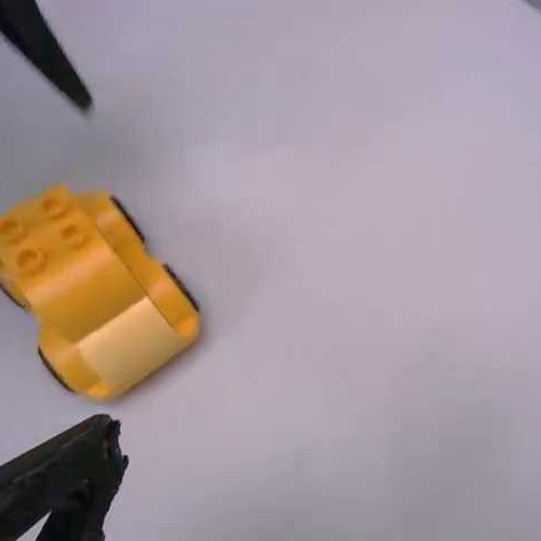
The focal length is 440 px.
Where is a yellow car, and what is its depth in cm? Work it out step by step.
Pixel: (113, 310)
Opposite edges: (26, 199), (149, 373)
Span in pixels = sqrt((149 - 26)^2 + (373 - 199)^2) = 213 px
Real span: about 8.7 cm
Depth = focal length * real span / span in pixels = 440 * 8.7 / 213 = 18.0 cm
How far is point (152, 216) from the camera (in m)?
0.232
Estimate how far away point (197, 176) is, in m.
0.246
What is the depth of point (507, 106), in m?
0.286
